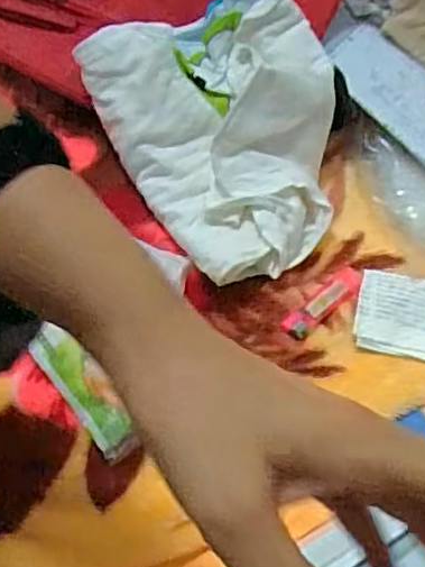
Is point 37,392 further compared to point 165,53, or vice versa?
point 165,53

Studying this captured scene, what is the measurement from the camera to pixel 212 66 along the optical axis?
1.926ft

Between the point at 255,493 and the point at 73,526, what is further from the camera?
the point at 73,526

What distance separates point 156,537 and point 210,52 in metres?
0.40

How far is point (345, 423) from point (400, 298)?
39.0 centimetres

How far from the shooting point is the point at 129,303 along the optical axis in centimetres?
22.4

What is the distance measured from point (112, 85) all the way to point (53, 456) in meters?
0.30

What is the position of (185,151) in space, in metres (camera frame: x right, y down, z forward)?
(-0.023, -0.111, 0.571)

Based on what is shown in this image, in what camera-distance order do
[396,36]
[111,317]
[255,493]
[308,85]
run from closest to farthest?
[255,493] → [111,317] → [308,85] → [396,36]

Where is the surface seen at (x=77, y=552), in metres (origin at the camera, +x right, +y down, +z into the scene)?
(-0.096, 0.192, 0.475)

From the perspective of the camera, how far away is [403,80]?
625 mm

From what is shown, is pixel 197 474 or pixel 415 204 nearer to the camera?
pixel 197 474

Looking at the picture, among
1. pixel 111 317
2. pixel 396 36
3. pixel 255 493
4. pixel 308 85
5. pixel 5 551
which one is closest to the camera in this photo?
pixel 255 493

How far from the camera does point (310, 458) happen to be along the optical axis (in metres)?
0.20

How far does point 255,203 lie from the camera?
55.9cm

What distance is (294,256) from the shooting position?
1.884 feet

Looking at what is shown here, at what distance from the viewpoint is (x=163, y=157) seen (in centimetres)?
56.9

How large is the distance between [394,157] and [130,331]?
0.45 meters

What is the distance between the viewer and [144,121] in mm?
564

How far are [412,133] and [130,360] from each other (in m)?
0.47

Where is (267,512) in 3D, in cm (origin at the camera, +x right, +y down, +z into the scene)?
(1.5, 6.5, 19.3)

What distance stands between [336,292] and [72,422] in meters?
0.24

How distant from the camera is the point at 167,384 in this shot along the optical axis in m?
0.21
